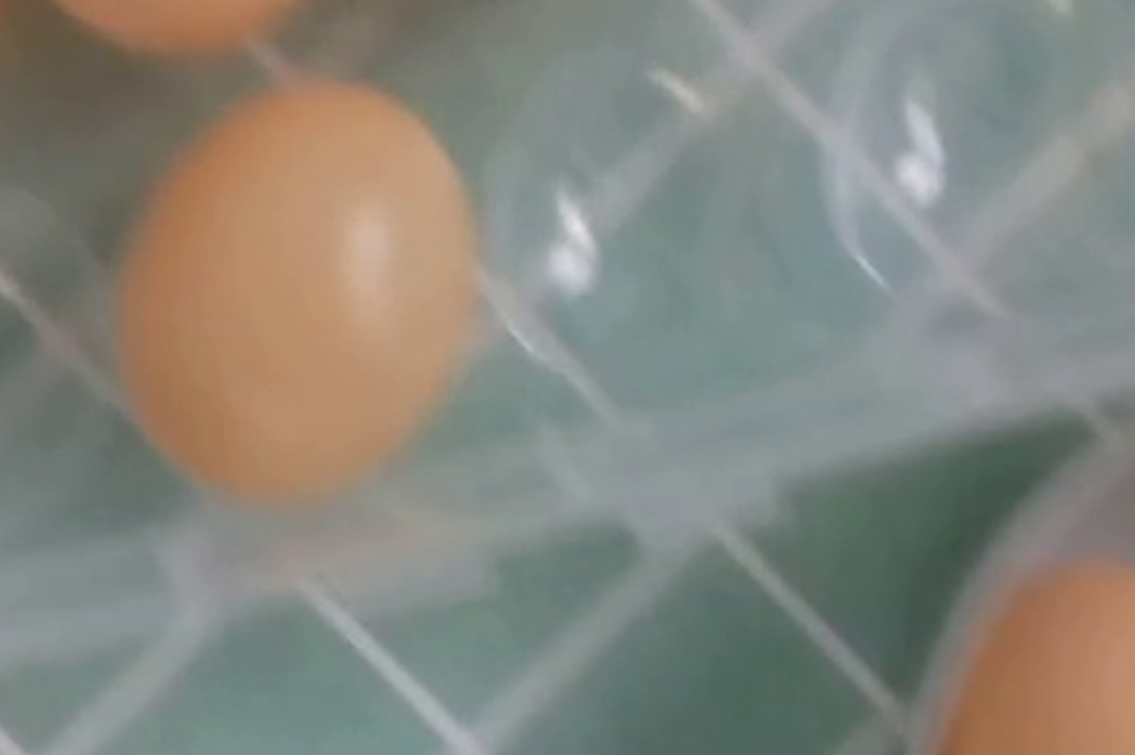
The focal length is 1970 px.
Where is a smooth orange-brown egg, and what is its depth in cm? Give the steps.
Location: (303, 267)
Endpoints: (155, 440), (442, 154)
Apparent span = sqrt((442 - 155)^2 + (440 - 154)^2) = 405 px
True span ≈ 4.9 cm
Depth = focal length * true span / apparent span = 1970 * 4.9 / 405 = 23.8 cm
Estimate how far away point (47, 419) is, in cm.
28.1
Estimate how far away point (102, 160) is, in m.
0.28
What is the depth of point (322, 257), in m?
0.23
